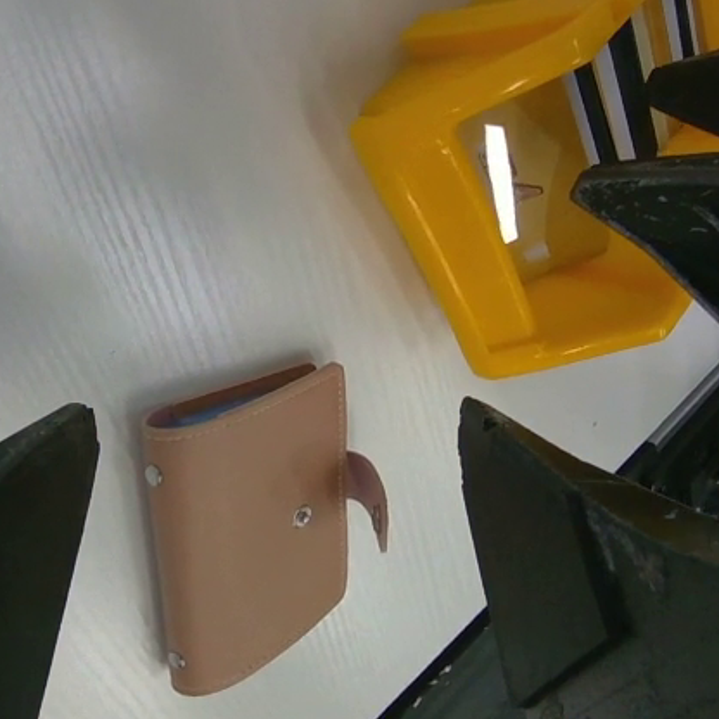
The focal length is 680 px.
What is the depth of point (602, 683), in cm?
8.1
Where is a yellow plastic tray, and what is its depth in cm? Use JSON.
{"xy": [550, 11], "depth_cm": 18.8}
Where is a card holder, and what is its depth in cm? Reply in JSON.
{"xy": [251, 470], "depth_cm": 22.0}
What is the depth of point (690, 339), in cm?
43.3
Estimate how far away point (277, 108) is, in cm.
21.3
